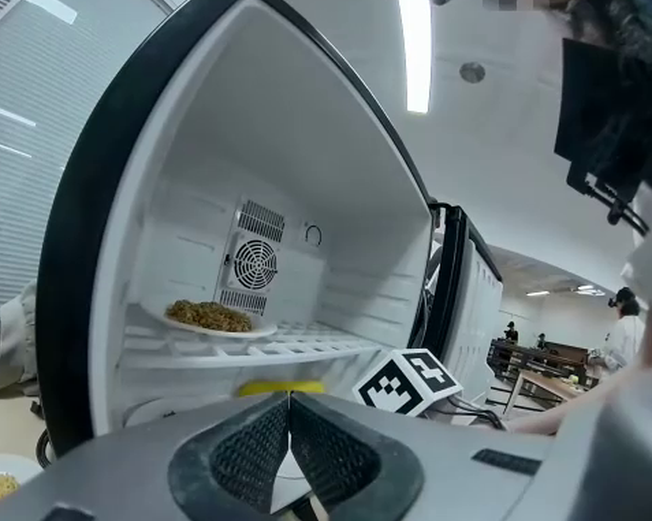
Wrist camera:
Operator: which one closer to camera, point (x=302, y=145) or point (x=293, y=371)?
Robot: Point (x=302, y=145).
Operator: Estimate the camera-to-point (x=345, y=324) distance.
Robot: Approximately 0.389 meters.
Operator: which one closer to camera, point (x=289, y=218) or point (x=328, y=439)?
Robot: Point (x=328, y=439).
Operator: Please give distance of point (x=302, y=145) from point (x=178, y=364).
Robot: Approximately 0.252 meters.
